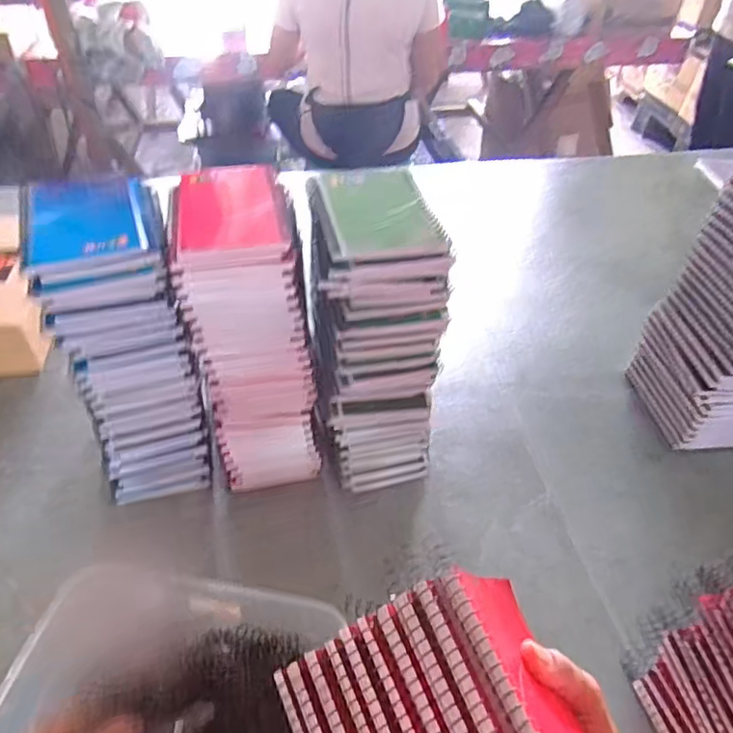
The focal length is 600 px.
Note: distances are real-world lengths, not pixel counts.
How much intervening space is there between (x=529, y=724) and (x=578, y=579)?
317 millimetres

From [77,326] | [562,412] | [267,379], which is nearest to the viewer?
[77,326]

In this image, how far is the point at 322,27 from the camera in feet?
5.283

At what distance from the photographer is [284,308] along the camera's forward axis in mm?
470

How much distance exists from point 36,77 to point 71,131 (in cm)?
20.4

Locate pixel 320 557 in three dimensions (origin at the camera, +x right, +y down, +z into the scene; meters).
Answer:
(-0.044, 0.183, 0.570)

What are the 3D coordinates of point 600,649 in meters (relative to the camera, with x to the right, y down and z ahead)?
(0.197, 0.239, 0.502)

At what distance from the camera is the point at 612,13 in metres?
2.032

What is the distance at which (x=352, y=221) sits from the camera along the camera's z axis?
460 millimetres

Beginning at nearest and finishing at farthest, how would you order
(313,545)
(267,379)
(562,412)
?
(267,379)
(313,545)
(562,412)

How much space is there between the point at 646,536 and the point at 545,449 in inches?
5.40

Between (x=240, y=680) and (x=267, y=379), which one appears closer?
(x=240, y=680)

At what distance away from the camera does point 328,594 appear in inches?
21.44

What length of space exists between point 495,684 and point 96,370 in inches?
15.11

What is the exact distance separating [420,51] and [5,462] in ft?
5.032

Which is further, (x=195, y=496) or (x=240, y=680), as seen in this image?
(x=195, y=496)

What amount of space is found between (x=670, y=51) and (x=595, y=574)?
2.182 m

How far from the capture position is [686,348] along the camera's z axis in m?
0.640

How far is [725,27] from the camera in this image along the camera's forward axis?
2.004 meters

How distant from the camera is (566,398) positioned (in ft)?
2.397

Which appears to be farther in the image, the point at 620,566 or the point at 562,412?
the point at 562,412

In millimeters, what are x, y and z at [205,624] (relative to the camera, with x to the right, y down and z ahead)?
(-126, 203, 468)

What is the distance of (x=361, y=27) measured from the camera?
1.530 m
